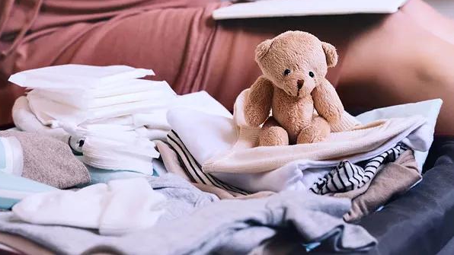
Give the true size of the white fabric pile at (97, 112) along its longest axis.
0.6 ft
